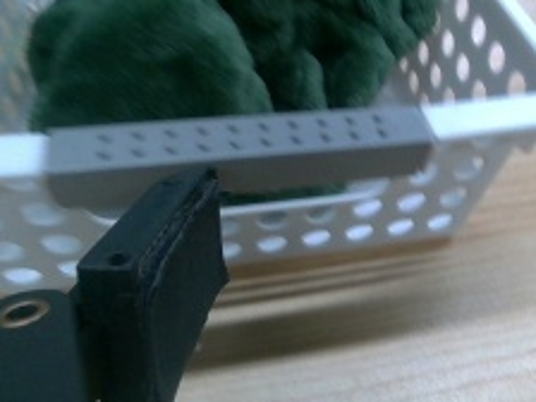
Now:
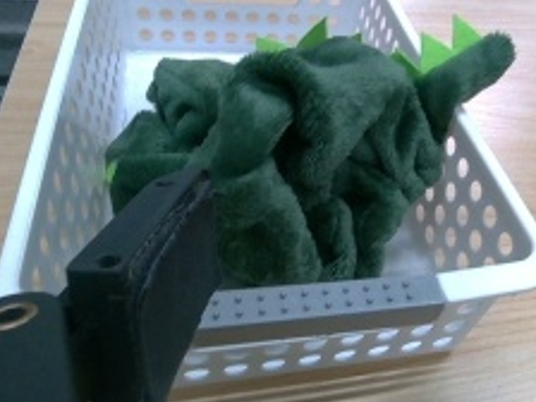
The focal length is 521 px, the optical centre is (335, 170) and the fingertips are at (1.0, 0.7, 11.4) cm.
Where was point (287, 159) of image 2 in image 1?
out of view
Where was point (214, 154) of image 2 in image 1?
out of view
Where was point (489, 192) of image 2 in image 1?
[496, 26]
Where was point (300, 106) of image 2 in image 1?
out of view
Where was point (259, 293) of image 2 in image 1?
[170, 127]
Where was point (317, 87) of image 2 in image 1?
out of view
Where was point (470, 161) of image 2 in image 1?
out of view
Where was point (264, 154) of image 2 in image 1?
out of view
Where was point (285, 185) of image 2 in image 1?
[222, 12]
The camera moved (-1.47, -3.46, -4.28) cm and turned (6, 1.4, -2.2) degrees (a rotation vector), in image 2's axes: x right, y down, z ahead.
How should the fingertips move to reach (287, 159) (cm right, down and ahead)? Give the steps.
Same point in image 1: out of view, so can't triangulate
Depth by eye ≈ 19.3 cm
Right of the camera = (x − centre x) × depth ÷ focal length = (287 − 335) × 19.3 ÷ 521 = -1.8 cm
Down from the camera = (y − centre y) × depth ÷ focal length = (159 − 170) × 19.3 ÷ 521 = -0.4 cm
From the fingertips = (right, down, depth) − fingertips = (-1.8, -0.4, 19.3) − (1.0, 0.7, 11.4) = (-2.8, -1.1, 7.9) cm
Between the fingers? no
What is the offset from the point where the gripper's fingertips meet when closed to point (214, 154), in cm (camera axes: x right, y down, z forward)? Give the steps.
Same point in image 1: out of view, so can't triangulate
Depth by eye ≈ 17.8 cm
Right of the camera = (x − centre x) × depth ÷ focal length = (214 − 335) × 17.8 ÷ 521 = -4.1 cm
Down from the camera = (y − centre y) × depth ÷ focal length = (154 − 170) × 17.8 ÷ 521 = -0.5 cm
From the fingertips = (right, down, depth) − fingertips = (-4.1, -0.5, 17.8) − (1.0, 0.7, 11.4) = (-5.1, -1.2, 6.4) cm
Between the fingers? no
